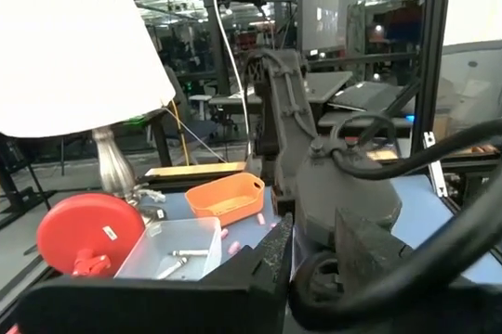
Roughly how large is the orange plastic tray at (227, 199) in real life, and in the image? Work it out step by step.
Physical size ~ 15.9 cm
Edge pixels: (193, 212), (263, 189)
Size in pixels = sqrt((263 - 193)**2 + (212 - 189)**2) = 74 px
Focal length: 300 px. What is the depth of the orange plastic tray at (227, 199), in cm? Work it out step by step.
Depth = focal length * physical size / size in pixels = 300 * 15.9 / 74 = 64.5 cm
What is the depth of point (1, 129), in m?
0.40
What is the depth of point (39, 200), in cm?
279.1
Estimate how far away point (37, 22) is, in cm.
37.7
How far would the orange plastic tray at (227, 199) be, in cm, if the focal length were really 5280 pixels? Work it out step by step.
Depth = focal length * physical size / size in pixels = 5280 * 15.9 / 74 = 1134.5 cm
